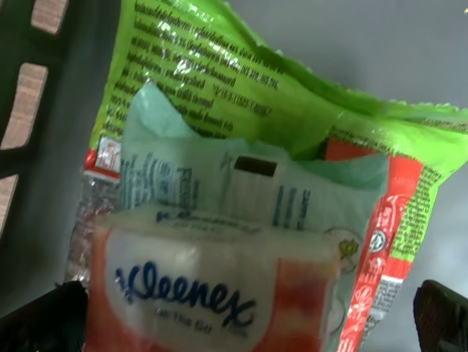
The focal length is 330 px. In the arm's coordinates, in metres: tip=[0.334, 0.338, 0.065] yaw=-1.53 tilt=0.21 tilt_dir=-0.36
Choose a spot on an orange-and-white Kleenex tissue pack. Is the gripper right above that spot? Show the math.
Orange-and-white Kleenex tissue pack: at (212, 292)
Spot straight below the gripper: (241, 230)
Error right in the image ≈ -0.009 m
Error up in the image ≈ 0.018 m, after correcting for the viewing angle (in raw pixels, the point is below the landing spot)
Image right, in the arm's axes = (cos(yaw), sin(yaw)) = (cos(-1.53), sin(-1.53)) = (0.041, -0.999)
Image up, in the arm's axes = (-sin(yaw), cos(yaw)) = (0.999, 0.041)
Move = error right × image right + error up × image up = -0.009 × (0.041, -0.999) + 0.018 × (0.999, 0.041) = (0.018, 0.010) m
Goal = tip + move = (0.334, 0.338) + (0.018, 0.010) = (0.352, 0.348) m
Length of the move = √(0.018² + 0.010²) = 0.021 m
Lined up (within 0.02 m)? 0.021 ≥ 0.02, so no
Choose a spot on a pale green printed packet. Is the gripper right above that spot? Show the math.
Pale green printed packet: at (222, 186)
Spot straight below the gripper: (241, 230)
Error right in the image ≈ -0.008 m
Error up in the image ≈ 0.034 m
Image right, in the arm's axes = (cos(yaw), sin(yaw)) = (cos(-1.53), sin(-1.53)) = (0.041, -0.999)
Image up, in the arm's axes = (-sin(yaw), cos(yaw)) = (0.999, 0.041)
Move = error right × image right + error up × image up = -0.008 × (0.041, -0.999) + 0.034 × (0.999, 0.041) = (0.034, 0.009) m
Goal = tip + move = (0.334, 0.338) + (0.034, 0.009) = (0.368, 0.347) m
Length of the move = √(0.034² + 0.009²) = 0.035 m
Lined up (within 0.02 m)? 0.035 ≥ 0.02, so no
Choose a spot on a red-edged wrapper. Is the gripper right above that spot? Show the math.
Red-edged wrapper: at (388, 250)
Spot straight below the gripper: (241, 230)
Error right in the image ≈ 0.053 m
Error up in the image ≈ 0.003 m
Image right, in the arm's axes = (cos(yaw), sin(yaw)) = (cos(-1.53), sin(-1.53)) = (0.041, -0.999)
Image up, in the arm's axes = (-sin(yaw), cos(yaw)) = (0.999, 0.041)
Move = error right × image right + error up × image up = 0.053 × (0.041, -0.999) + 0.003 × (0.999, 0.041) = (0.005, -0.053) m
Goal = tip + move = (0.334, 0.338) + (0.005, -0.053) = (0.339, 0.285) m
Length of the move = √(0.005² + (-0.053)²) = 0.053 m
Lined up (within 0.02 m)? 0.053 ≥ 0.02, so no
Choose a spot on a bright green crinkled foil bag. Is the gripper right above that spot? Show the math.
Bright green crinkled foil bag: at (231, 69)
Spot straight below the gripper: (241, 230)
Error right in the image ≈ -0.004 m
Error up in the image ≈ 0.064 m
Image right, in the arm's axes = (cos(yaw), sin(yaw)) = (cos(-1.53), sin(-1.53)) = (0.041, -0.999)
Image up, in the arm's axes = (-sin(yaw), cos(yaw)) = (0.999, 0.041)
Move = error right × image right + error up × image up = -0.004 × (0.041, -0.999) + 0.064 × (0.999, 0.041) = (0.064, 0.007) m
Goal = tip + move = (0.334, 0.338) + (0.064, 0.007) = (0.398, 0.345) m
Length of the move = √(0.064² + 0.007²) = 0.064 m
Lined up (within 0.02 m)? 0.064 ≥ 0.02, so no
